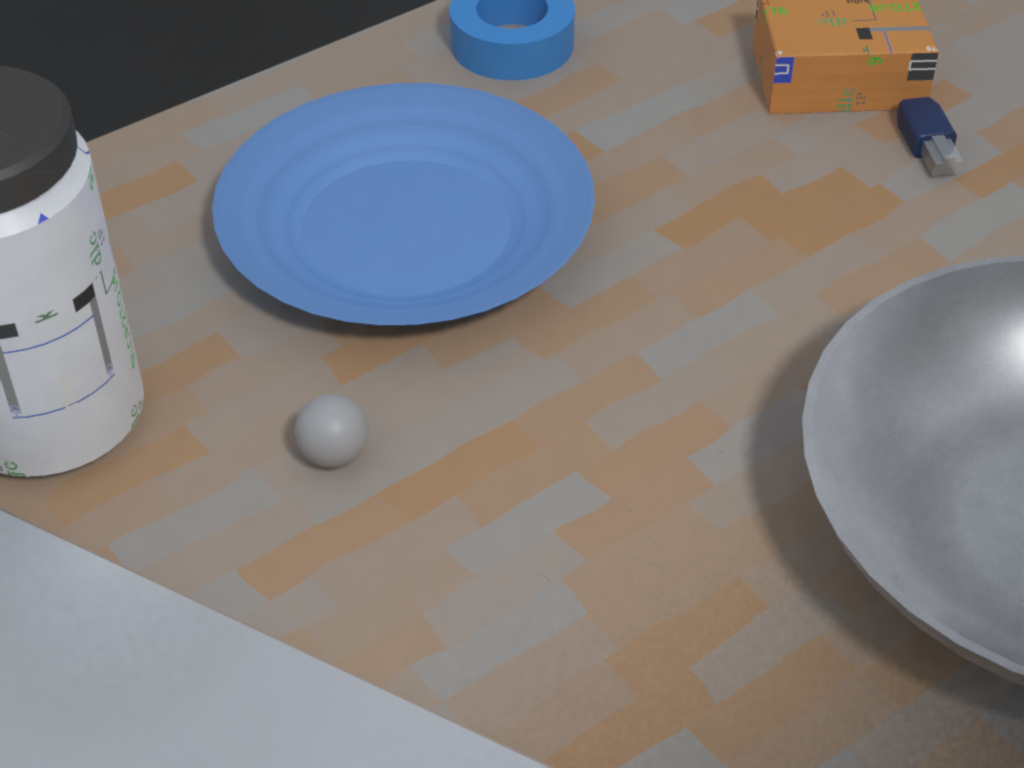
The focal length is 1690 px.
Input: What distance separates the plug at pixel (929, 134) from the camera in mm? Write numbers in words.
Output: six hundred ninety millimetres
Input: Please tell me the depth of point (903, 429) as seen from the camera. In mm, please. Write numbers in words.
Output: five hundred seventy-five millimetres
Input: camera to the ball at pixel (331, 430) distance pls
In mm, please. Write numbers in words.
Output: five hundred sixty-two millimetres
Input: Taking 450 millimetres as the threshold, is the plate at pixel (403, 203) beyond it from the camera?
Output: yes
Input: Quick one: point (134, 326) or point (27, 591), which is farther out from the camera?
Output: point (134, 326)
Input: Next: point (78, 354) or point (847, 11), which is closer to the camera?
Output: point (78, 354)
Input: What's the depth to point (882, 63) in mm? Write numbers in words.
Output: seven hundred four millimetres
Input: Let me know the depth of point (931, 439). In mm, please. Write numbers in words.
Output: five hundred seventy-eight millimetres
